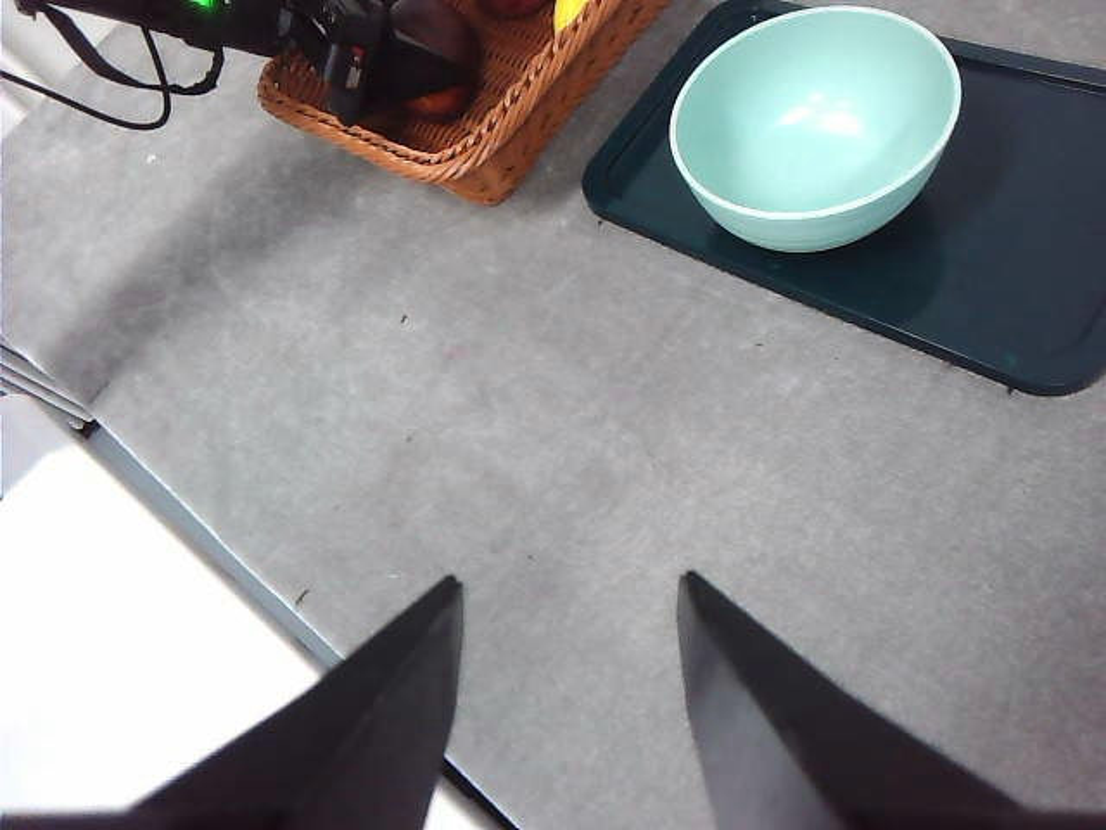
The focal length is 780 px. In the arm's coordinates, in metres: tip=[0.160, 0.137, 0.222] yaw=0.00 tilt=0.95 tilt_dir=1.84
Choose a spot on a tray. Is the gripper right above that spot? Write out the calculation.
Tray: at (985, 277)
Where the gripper would land: (756, 757)
Gap right in the image ≈ 0.119 m
Gap up in the image ≈ 0.186 m
Image right, in the arm's axes = (cos(yaw), sin(yaw)) = (cos(0.00), sin(0.00)) = (1.000, 0.000)
Image up, in the arm's axes = (-sin(yaw), cos(yaw)) = (0.000, 1.000)
Move = gap right × image right + gap up × image up = 0.119 × (1.000, 0.000) + 0.186 × (0.000, 1.000) = (0.119, 0.186) m
New position = tip + move = (0.160, 0.137) + (0.119, 0.186) = (0.279, 0.323) m
Distance to move = √(0.119² + 0.186²) = 0.221 m
Lined up (within 0.02 m)? 0.221 ≥ 0.02, so no
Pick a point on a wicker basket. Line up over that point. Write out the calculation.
Wicker basket: at (540, 73)
Where the gripper would land: (756, 757)
Gap right in the image ≈ -0.063 m
Gap up in the image ≈ 0.315 m
Image right, in the arm's axes = (cos(yaw), sin(yaw)) = (cos(0.00), sin(0.00)) = (1.000, 0.000)
Image up, in the arm's axes = (-sin(yaw), cos(yaw)) = (0.000, 1.000)
Move = gap right × image right + gap up × image up = -0.063 × (1.000, 0.000) + 0.315 × (0.000, 1.000) = (-0.063, 0.315) m
New position = tip + move = (0.160, 0.137) + (-0.063, 0.315) = (0.097, 0.452) m
Distance to move = √((-0.063)² + 0.315²) = 0.321 m
Lined up before the move (within 0.02 m)? 0.321 ≥ 0.02, so no
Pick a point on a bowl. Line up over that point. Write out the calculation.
Bowl: at (813, 125)
Where the gripper would land: (756, 757)
Gap right in the image ≈ 0.063 m
Gap up in the image ≈ 0.285 m
Image right, in the arm's axes = (cos(yaw), sin(yaw)) = (cos(0.00), sin(0.00)) = (1.000, 0.000)
Image up, in the arm's axes = (-sin(yaw), cos(yaw)) = (0.000, 1.000)
Move = gap right × image right + gap up × image up = 0.063 × (1.000, 0.000) + 0.285 × (0.000, 1.000) = (0.063, 0.285) m
New position = tip + move = (0.160, 0.137) + (0.063, 0.285) = (0.223, 0.422) m
Distance to move = √(0.063² + 0.285²) = 0.292 m
Lined up before the move (within 0.02 m)? 0.292 ≥ 0.02, so no
